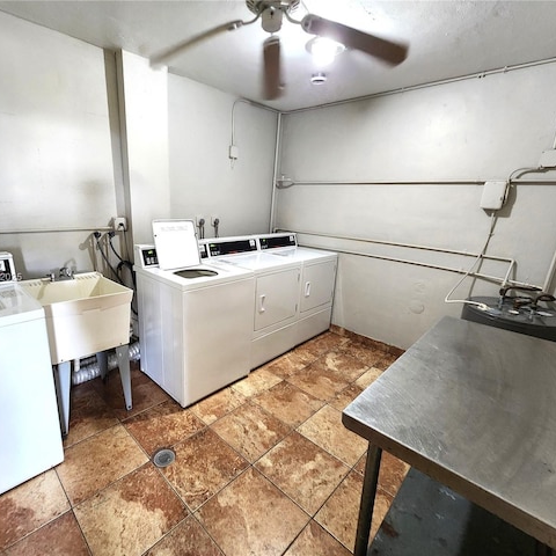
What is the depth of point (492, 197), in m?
2.064
